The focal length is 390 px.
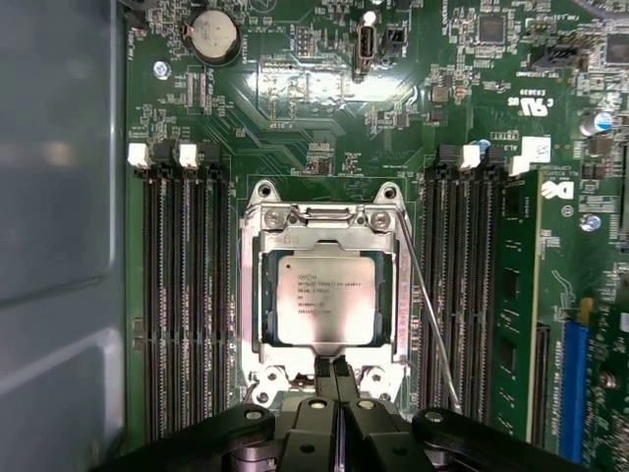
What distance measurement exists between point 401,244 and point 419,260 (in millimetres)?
11

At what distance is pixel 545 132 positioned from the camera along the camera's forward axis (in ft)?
0.582

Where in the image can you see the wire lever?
(432, 317)

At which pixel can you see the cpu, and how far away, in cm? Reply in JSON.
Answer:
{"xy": [325, 299], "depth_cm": 17.1}

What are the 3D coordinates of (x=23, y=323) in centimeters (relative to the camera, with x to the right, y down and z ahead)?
(-8.8, 2.4, 11.7)

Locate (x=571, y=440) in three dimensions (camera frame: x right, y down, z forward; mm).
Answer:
(119, 91, 177)

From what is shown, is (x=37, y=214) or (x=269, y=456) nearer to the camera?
(x=269, y=456)

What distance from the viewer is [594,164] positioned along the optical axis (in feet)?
0.582

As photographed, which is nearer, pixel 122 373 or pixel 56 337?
pixel 56 337

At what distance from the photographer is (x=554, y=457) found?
8.3 cm

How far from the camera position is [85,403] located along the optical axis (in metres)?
0.158

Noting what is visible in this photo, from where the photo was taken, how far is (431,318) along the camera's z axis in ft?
0.585

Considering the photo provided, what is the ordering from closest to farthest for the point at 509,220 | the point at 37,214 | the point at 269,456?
the point at 269,456, the point at 37,214, the point at 509,220

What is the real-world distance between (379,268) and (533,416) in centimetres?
10.0

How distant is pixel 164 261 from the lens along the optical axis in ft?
0.575

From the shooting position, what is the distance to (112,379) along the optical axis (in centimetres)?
17.6

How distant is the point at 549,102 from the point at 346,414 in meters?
0.164

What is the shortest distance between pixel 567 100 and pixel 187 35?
0.571 feet

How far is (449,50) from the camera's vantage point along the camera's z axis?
6.90 inches
